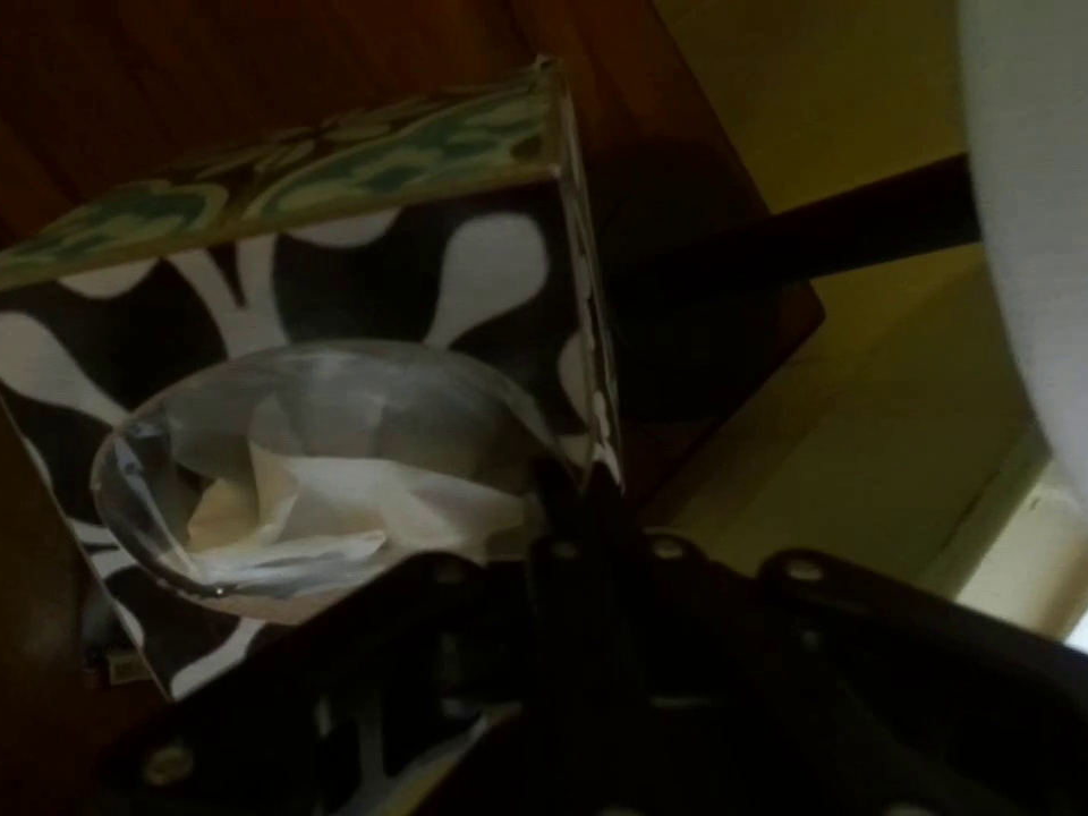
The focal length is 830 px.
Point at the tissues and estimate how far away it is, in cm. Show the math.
Pixel: (398, 510)
Opposite edges: (193, 511), (485, 545)
Size in the image = sqrt((485 - 193)^2 + (545 - 511)^2) = 294 px
Physical size ≈ 5.9 cm
Distance = focal length * physical size / size in the image = 830 * 5.9 / 294 = 16.7 cm
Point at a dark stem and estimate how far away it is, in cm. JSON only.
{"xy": [872, 221], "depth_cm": 34.0}
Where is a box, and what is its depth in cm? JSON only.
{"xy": [312, 307], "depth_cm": 14.8}
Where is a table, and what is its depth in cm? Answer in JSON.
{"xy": [239, 69], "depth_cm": 39.5}
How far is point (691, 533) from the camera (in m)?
0.462
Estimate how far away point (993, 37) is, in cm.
14.3
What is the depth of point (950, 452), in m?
0.371
